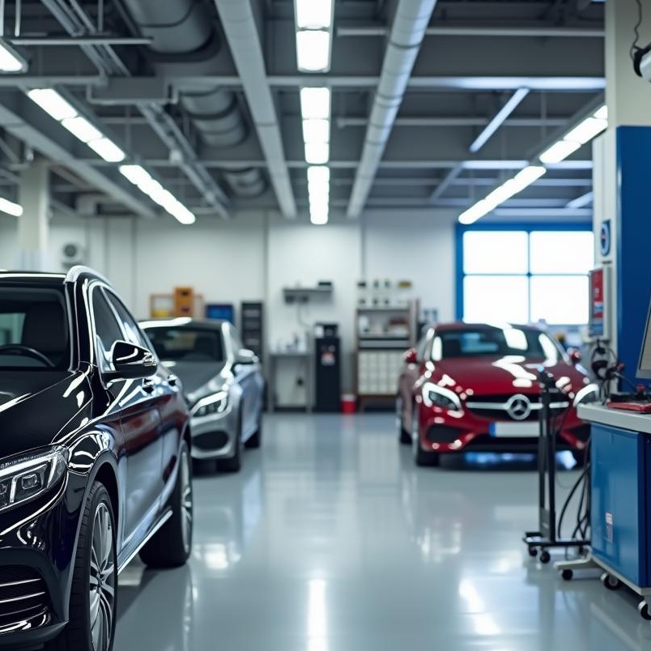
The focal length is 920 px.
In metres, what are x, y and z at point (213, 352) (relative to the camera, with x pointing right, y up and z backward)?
(-1.03, -0.25, -8.39)

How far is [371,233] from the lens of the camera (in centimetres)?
1742

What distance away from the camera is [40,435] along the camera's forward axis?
8.47ft

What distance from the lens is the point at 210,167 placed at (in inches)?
521

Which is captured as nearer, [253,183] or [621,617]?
[621,617]

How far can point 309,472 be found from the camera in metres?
8.16

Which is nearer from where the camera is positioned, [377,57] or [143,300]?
[377,57]

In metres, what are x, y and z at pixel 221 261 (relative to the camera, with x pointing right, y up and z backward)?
(-1.98, 1.21, -17.45)

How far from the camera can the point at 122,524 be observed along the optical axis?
3176 millimetres

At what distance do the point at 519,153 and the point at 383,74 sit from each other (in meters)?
5.74

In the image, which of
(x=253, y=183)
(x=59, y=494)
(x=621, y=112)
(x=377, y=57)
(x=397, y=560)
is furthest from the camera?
(x=253, y=183)

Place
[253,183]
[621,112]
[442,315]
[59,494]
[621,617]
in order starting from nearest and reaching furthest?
[59,494], [621,617], [621,112], [253,183], [442,315]

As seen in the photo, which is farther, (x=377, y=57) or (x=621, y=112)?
(x=377, y=57)

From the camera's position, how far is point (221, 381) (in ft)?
25.4

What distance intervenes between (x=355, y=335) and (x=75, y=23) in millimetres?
10728

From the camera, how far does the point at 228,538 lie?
17.3ft

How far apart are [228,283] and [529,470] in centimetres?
1022

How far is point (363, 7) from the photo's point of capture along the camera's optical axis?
797 centimetres

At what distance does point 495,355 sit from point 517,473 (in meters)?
1.19

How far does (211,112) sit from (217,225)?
755 centimetres

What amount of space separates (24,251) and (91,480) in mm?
10890

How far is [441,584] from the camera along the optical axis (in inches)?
167

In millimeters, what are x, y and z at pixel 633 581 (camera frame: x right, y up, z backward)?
(1223, -1017, -3621)
